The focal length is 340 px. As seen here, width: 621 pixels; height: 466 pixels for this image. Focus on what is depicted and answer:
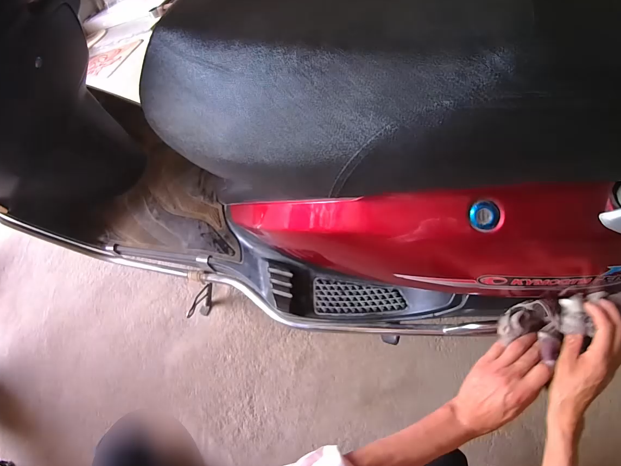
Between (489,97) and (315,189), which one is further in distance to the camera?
(315,189)

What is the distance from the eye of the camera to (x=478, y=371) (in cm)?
34.1

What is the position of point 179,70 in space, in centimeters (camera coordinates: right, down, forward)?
(-13.9, -17.5, 30.5)

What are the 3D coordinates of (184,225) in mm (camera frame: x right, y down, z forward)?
(-263, -20, 669)

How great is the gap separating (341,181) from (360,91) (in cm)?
7.7

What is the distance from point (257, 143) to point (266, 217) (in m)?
0.23

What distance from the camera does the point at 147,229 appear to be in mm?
697

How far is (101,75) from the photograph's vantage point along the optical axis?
1.95 m

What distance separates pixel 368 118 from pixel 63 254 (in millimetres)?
1308

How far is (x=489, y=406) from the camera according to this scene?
302mm

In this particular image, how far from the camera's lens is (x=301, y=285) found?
1.709 ft

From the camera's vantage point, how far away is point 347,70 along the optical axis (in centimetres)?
22.4

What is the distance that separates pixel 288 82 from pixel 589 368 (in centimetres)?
40.4

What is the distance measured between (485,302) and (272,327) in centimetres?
56.3

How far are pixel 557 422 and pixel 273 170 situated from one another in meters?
0.41

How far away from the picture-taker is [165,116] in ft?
1.15

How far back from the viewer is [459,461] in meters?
0.42

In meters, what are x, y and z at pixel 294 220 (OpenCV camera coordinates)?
(-0.024, -0.018, 0.499)

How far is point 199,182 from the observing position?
70.5 centimetres
